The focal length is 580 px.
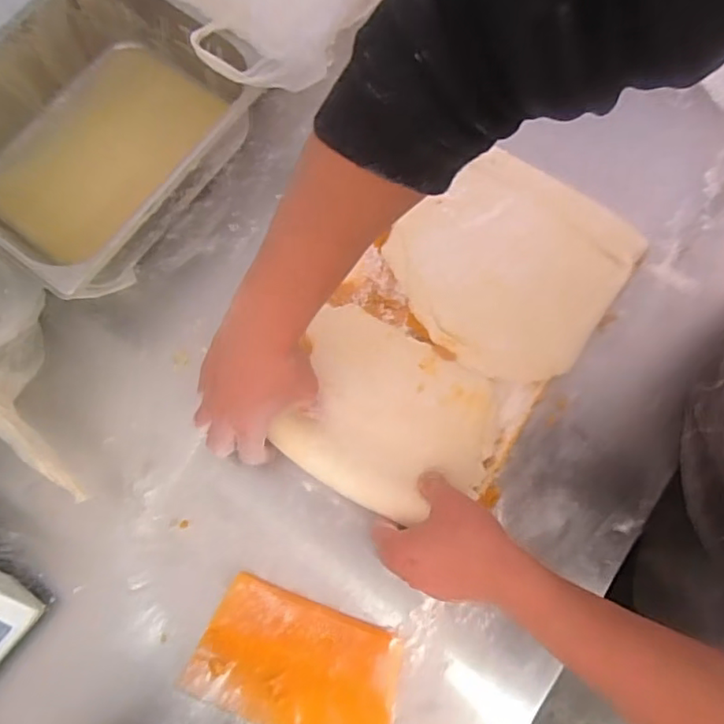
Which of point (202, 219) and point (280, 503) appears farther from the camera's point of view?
point (202, 219)

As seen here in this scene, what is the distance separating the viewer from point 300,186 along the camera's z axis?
1.219 feet

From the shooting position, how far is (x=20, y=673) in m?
0.544

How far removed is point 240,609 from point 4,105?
23.76 inches

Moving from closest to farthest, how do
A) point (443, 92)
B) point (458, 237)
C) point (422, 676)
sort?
point (443, 92) < point (422, 676) < point (458, 237)

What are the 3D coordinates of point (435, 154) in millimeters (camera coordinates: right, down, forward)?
(40, -113, 319)

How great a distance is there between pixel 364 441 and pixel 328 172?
0.287 metres

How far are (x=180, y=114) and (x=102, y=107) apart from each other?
9.1 cm

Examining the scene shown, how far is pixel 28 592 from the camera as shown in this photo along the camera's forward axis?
534 mm

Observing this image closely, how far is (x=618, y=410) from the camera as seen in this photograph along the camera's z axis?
0.647 meters

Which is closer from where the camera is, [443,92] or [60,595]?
[443,92]

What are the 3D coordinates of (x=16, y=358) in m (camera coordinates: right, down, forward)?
(-0.340, -0.003, 0.562)

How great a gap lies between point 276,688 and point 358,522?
6.43 inches

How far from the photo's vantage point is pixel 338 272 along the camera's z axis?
1.347 ft

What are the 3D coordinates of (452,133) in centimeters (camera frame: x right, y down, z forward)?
(4.7, -12.0, 30.7)

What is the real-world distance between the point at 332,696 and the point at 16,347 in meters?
0.448

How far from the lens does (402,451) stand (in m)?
0.571

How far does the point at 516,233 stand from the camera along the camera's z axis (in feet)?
2.072

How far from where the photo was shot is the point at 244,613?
21.58 inches

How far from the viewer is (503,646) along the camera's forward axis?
0.545 m

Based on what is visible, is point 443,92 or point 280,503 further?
point 280,503

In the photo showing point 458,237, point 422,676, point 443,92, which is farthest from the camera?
point 458,237

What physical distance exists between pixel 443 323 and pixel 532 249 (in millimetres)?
130
